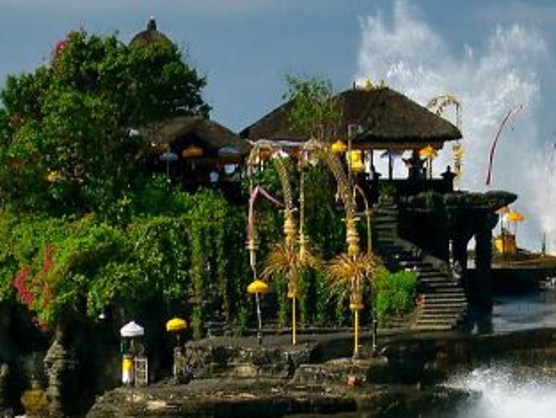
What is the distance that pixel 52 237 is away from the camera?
132 feet

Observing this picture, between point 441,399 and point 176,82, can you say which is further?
point 176,82

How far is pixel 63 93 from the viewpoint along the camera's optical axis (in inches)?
1705

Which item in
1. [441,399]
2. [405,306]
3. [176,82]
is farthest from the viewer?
[176,82]

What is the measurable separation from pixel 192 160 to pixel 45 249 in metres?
6.43

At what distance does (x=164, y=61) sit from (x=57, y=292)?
9.12 m

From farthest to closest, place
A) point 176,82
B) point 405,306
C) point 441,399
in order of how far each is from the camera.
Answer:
point 176,82, point 405,306, point 441,399

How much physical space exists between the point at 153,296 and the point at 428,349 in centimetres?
610

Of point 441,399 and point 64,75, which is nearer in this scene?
point 441,399

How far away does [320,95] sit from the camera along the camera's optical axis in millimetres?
44958

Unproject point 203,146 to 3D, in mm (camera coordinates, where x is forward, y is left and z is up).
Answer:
(45306, 1731, 1442)

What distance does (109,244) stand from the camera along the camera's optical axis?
129 feet

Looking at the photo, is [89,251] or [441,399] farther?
[89,251]

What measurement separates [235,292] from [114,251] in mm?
2663

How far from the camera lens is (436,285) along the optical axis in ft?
130

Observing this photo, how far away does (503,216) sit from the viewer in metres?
54.7

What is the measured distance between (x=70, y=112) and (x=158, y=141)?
3253mm

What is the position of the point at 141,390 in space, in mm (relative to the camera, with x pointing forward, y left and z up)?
(31309, 2198, -2911)

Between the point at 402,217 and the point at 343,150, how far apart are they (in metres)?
2.09

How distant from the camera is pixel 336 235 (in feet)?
132

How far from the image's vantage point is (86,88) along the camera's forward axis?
149ft

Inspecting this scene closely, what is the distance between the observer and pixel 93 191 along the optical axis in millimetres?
42437

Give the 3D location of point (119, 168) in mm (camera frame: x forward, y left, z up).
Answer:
(42978, 3481, 899)
